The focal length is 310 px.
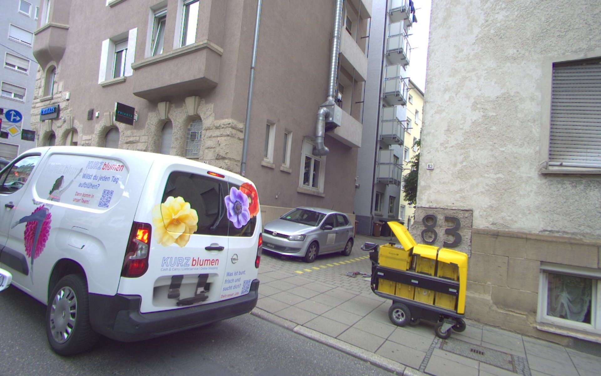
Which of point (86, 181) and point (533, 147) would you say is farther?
point (533, 147)

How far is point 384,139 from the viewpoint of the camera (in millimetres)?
20602

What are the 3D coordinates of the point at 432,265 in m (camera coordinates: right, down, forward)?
(1.88, 0.95, 4.44)

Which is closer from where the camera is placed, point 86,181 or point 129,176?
point 129,176

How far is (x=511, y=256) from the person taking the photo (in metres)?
4.87

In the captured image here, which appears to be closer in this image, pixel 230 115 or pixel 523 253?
pixel 523 253

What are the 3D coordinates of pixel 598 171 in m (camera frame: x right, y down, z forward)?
(4.39, -0.36, 4.57)

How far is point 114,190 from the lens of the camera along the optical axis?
8.80 feet

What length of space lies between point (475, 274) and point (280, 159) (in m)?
6.85

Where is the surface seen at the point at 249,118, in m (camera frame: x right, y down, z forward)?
(-1.52, -2.15, 8.89)

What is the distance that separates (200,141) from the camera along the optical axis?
31.1ft

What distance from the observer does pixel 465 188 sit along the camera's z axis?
5.37 metres

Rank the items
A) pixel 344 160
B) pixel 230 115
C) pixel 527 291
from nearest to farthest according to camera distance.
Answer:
1. pixel 527 291
2. pixel 230 115
3. pixel 344 160

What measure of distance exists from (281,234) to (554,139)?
231 inches

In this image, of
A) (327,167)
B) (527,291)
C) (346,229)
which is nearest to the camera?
(527,291)

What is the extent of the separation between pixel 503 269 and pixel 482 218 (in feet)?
2.75

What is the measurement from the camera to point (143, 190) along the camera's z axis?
250cm

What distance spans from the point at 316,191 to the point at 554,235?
29.7ft

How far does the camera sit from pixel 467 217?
5.29 metres

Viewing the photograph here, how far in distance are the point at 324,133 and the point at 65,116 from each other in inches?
471

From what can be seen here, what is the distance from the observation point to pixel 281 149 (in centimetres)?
1047

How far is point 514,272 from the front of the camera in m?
4.84

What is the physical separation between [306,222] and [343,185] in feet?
16.7
